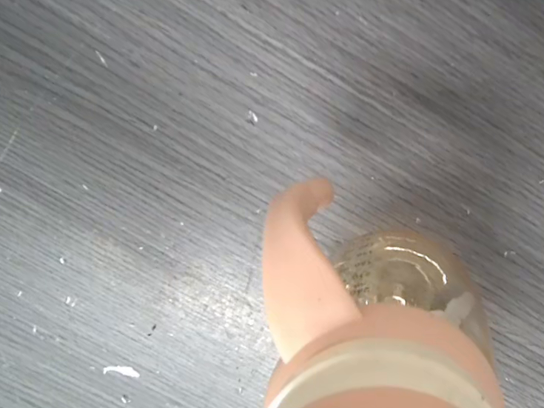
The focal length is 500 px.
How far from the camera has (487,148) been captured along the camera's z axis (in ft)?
0.607

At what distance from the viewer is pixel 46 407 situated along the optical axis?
0.861ft

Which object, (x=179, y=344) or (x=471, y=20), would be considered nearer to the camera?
(x=471, y=20)

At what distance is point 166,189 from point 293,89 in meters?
0.067

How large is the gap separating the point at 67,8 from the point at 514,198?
186mm

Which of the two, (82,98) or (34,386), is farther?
(34,386)

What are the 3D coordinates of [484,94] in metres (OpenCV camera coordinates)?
(0.082, -0.040, 0.182)

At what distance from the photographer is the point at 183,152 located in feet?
0.718

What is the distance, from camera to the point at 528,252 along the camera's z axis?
0.188 meters

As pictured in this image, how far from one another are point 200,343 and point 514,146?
15.8 cm

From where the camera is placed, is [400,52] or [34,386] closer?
[400,52]

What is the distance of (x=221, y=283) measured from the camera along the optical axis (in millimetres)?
227

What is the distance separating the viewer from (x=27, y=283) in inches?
9.84

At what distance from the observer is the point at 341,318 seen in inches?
4.73

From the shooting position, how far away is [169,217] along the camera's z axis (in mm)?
226

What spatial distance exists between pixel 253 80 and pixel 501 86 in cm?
9.6

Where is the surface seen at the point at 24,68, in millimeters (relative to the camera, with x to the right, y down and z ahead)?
(-91, -48, 228)
